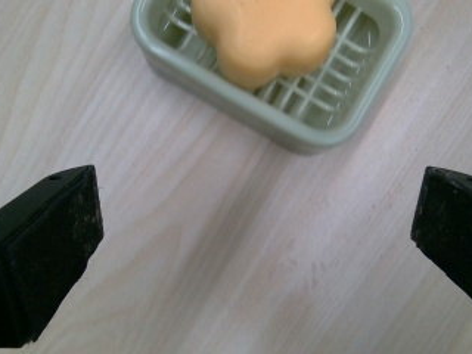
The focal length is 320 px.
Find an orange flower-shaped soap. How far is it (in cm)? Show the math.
Pixel: (270, 36)
Opposite edges: (213, 44), (331, 44)
Size in the image = 331 - 213 = 118 px
Physical size ≈ 5.1 cm
Distance from the camera = focal length × physical size / size in the image = 320 × 5.1 / 118 = 13.8 cm
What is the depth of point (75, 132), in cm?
18.1
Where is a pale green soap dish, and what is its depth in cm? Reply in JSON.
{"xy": [307, 109], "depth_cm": 17.2}
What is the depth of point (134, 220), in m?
0.18
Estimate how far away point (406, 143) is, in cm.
18.0
